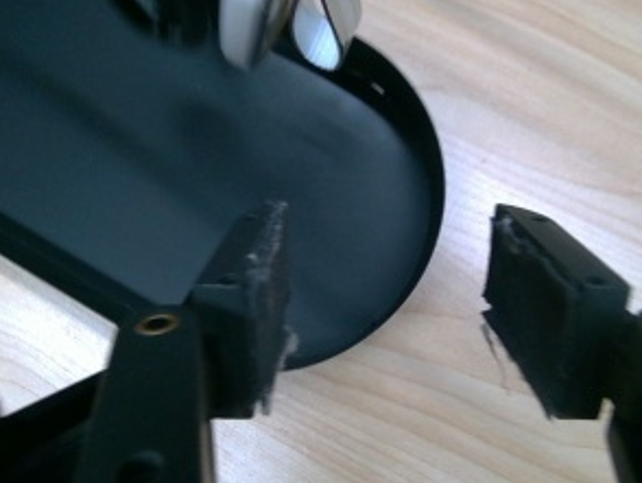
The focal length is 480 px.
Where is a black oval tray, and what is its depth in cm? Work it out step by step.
Location: (90, 143)
Opposite edges: (104, 312), (178, 49)
Size in the image = √((178 − 104)² + (312 − 49)²) = 273 px
Actual size ≈ 13.1 cm
Depth = focal length × actual size / size in the image = 480 × 13.1 / 273 = 23.0 cm
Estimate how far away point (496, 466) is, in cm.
20.0
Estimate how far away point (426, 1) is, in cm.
24.9
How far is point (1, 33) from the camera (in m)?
0.238
